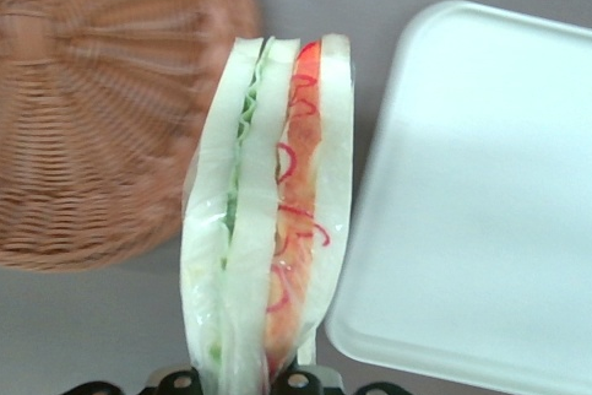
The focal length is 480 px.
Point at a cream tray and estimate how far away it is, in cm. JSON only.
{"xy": [532, 210], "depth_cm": 33.1}
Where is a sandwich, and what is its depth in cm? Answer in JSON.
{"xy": [269, 210], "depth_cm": 13.2}
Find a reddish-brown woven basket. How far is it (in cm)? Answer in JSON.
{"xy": [43, 75], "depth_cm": 30.9}
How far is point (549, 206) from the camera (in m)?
0.329
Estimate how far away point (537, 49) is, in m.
0.296
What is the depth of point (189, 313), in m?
0.128
